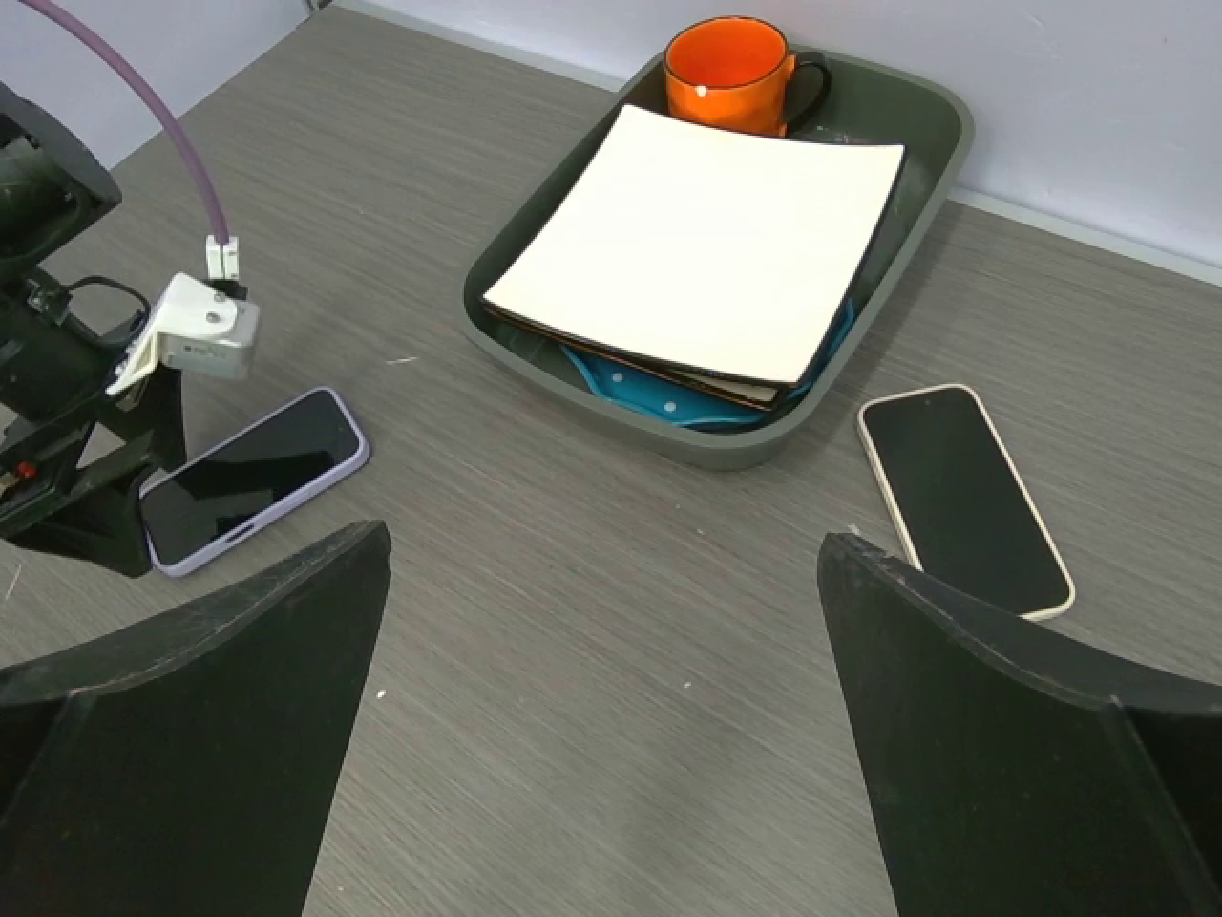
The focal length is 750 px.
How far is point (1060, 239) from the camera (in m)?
0.524
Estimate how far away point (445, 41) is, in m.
0.751
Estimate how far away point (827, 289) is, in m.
0.438
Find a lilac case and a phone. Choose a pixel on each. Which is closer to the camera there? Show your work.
Lilac case: pixel (210, 553), depth: about 47.6 cm
Phone: pixel (969, 524), depth: about 41.7 cm
Depths: 41.7 < 47.6
Closer: phone
